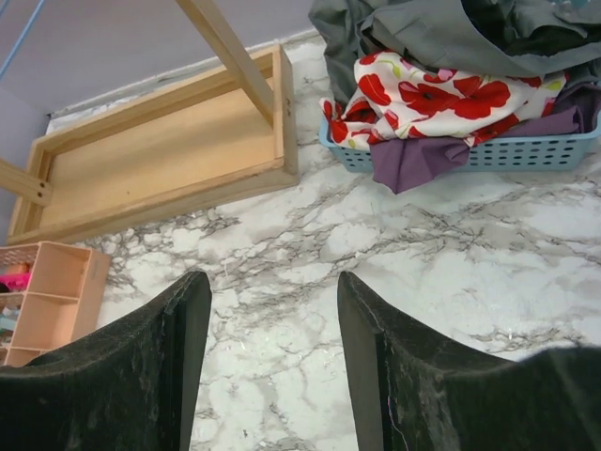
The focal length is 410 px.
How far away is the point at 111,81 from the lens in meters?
0.86

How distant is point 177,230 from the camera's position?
654 millimetres

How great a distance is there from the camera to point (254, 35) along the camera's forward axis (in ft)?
2.45

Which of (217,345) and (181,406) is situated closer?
(181,406)

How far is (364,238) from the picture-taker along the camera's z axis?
1.734ft

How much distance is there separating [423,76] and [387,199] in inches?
7.02

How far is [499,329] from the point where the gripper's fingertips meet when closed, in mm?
371

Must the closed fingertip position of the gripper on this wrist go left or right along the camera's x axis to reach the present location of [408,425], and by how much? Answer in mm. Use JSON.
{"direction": "right", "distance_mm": 27}

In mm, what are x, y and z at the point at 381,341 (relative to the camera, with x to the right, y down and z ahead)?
(16, 24, 83)

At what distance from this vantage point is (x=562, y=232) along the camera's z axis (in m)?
0.45

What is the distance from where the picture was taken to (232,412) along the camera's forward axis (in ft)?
1.66

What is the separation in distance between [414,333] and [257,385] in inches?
18.16

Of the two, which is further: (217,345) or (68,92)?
(68,92)

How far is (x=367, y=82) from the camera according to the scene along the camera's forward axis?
0.46m

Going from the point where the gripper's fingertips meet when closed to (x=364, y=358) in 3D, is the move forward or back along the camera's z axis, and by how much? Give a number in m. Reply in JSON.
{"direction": "back", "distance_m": 0.053}

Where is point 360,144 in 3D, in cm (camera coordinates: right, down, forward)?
(6.8, -9.3, 46.9)

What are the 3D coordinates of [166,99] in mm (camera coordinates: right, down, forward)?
(-244, -230, 733)

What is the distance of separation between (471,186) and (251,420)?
0.39 m

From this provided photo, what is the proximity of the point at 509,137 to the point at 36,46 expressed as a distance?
85.9cm

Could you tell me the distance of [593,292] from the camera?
0.42 metres

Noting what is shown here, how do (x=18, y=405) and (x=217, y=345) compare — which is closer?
(x=18, y=405)

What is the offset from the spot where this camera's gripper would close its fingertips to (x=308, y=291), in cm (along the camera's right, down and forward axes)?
(2.0, 6.6, 38.1)

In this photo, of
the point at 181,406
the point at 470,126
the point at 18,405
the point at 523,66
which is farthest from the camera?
the point at 470,126

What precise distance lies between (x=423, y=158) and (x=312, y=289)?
217 mm

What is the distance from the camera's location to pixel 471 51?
1.173 ft

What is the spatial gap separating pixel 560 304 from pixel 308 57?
20.45 inches

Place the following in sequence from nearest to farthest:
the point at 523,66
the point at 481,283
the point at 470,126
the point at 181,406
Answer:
the point at 181,406, the point at 523,66, the point at 470,126, the point at 481,283
